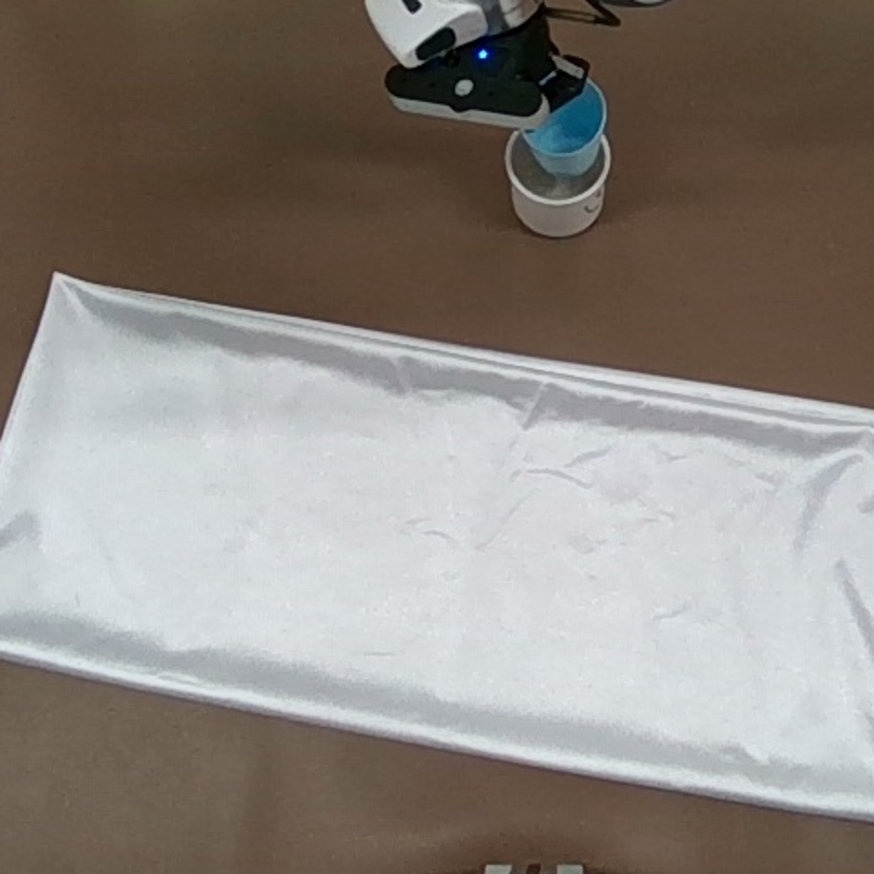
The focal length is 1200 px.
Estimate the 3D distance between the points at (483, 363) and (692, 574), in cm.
26.1
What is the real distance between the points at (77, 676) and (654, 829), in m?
0.496
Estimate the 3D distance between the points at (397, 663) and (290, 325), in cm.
31.8
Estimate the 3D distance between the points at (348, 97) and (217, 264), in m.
0.217
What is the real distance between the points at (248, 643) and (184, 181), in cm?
45.4
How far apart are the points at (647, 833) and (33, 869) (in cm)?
49.5
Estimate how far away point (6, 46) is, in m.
1.243
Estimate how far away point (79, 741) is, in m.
1.002
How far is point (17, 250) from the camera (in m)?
1.160
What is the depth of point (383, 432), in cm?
108.4
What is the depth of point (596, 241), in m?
1.145
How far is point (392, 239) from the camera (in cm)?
115.4
